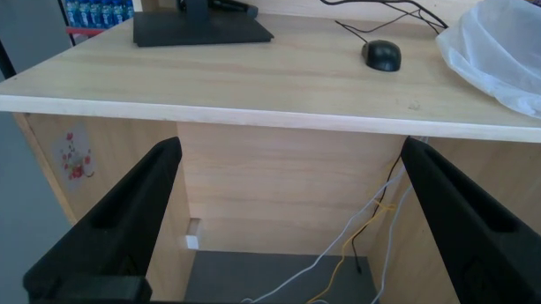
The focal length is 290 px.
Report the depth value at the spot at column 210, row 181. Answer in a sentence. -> The camera sees the spot at column 210, row 181 at a depth of 101.6 cm.
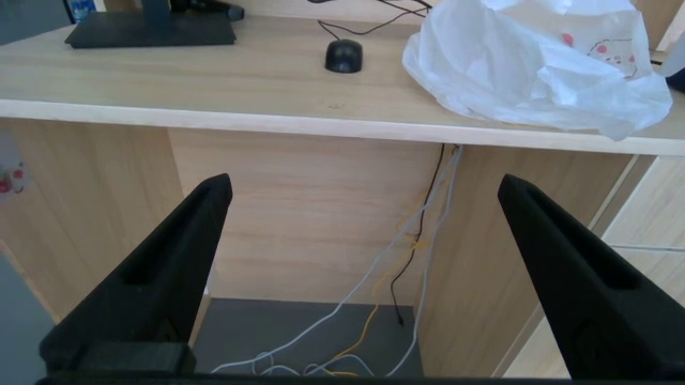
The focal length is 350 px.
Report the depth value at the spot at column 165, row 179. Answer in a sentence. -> The camera sees the spot at column 165, row 179 at a depth of 89.4 cm.
